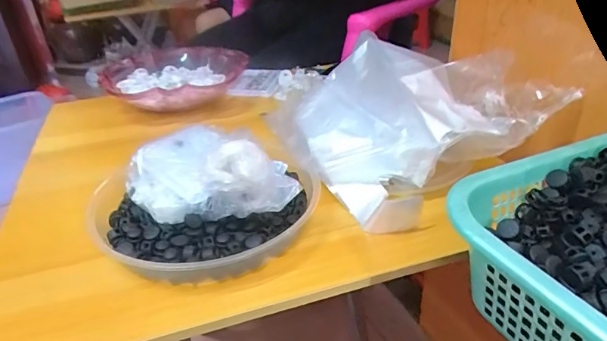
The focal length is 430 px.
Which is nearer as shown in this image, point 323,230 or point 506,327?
point 506,327

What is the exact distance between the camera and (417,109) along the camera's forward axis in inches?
20.46

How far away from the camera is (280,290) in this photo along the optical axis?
15.04 inches

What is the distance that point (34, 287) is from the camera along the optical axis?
1.304 ft

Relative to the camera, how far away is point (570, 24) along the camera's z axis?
509 mm

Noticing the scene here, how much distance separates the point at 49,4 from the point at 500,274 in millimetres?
2607

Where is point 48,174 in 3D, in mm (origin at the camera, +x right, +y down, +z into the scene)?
(-345, 5, 586)

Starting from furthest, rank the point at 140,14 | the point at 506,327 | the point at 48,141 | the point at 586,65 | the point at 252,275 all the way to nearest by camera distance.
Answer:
the point at 140,14 > the point at 48,141 > the point at 586,65 > the point at 252,275 > the point at 506,327

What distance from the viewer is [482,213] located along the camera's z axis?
352 millimetres

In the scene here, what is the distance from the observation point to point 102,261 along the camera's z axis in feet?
1.375

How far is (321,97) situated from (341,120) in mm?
72

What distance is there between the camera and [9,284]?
0.401 m

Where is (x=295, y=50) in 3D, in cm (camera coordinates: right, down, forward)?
(-2.1, -30.7, 110.8)

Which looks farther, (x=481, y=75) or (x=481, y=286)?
(x=481, y=75)

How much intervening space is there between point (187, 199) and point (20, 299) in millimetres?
168

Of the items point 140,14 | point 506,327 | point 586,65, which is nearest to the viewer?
point 506,327

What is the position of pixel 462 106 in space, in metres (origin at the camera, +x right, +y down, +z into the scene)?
(0.193, -0.077, 0.528)

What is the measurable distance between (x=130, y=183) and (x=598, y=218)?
443 mm

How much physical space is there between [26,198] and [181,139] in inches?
8.70

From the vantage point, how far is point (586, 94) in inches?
20.41

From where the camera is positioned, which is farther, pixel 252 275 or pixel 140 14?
pixel 140 14

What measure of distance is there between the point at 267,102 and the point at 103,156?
275 mm

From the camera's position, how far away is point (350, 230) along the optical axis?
450mm
